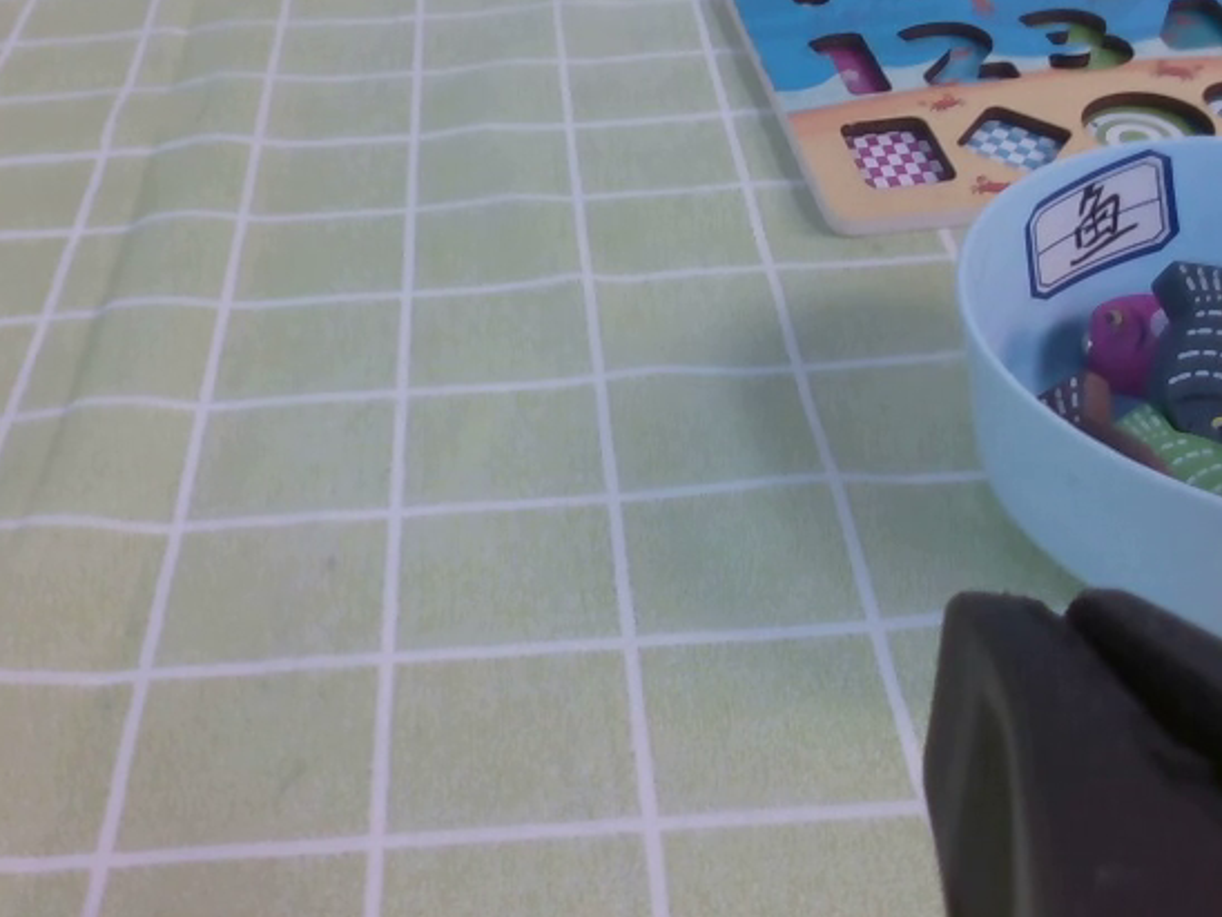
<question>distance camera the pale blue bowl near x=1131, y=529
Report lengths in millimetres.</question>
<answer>239 mm or so.</answer>
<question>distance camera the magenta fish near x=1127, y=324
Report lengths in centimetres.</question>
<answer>Close to 30.4 cm.</answer>
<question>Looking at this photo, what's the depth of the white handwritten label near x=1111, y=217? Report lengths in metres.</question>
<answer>The camera is 0.306 m from the white handwritten label near x=1111, y=217.</answer>
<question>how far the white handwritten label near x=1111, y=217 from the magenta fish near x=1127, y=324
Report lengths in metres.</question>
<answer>0.024 m or so.</answer>
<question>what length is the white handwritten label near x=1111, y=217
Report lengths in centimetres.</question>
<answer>Probably 3.6 cm.</answer>
